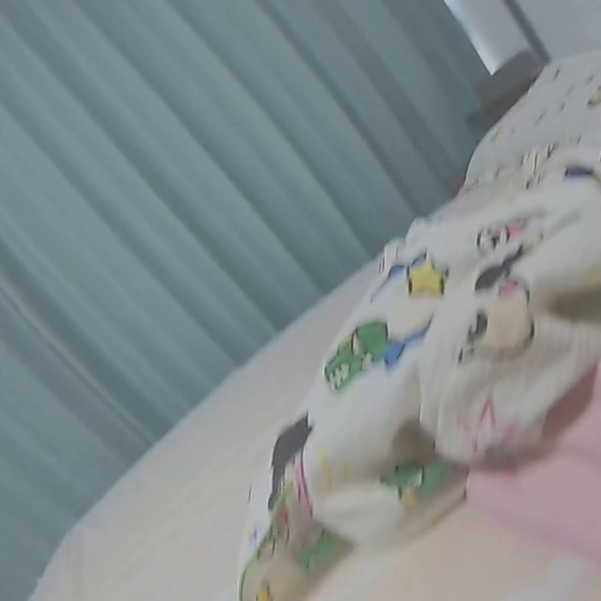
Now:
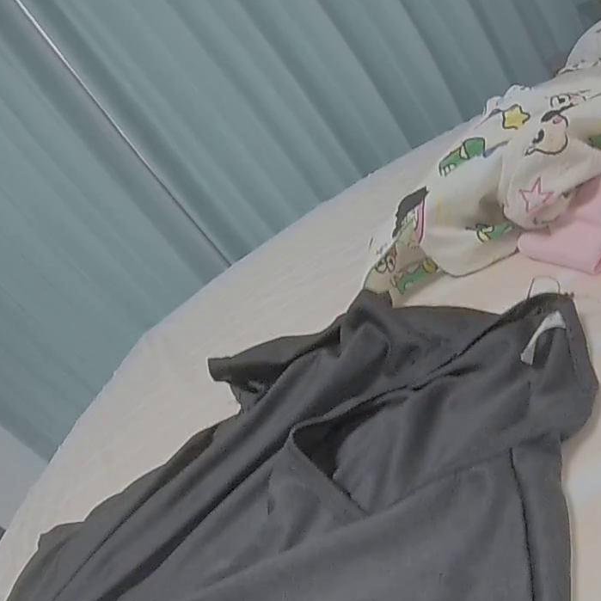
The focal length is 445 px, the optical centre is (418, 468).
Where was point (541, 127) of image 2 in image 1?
[479, 303]
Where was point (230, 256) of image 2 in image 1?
[148, 435]
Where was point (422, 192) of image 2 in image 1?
[303, 426]
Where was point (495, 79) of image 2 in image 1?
[397, 210]
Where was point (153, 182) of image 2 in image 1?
[60, 361]
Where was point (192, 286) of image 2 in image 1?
[115, 467]
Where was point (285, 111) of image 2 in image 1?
[186, 272]
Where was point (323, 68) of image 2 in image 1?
[220, 222]
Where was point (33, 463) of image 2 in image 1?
out of view
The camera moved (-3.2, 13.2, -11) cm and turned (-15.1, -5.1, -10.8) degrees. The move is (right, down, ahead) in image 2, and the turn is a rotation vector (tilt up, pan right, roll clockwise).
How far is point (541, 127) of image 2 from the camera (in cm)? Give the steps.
Same point in image 1: (479, 303)
Lens distortion: too large to triangulate
Depth by eye ~ 23.8 cm
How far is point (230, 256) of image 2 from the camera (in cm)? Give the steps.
Same point in image 1: (148, 435)
Lens distortion: too large to triangulate
Depth by eye ~ 150.7 cm
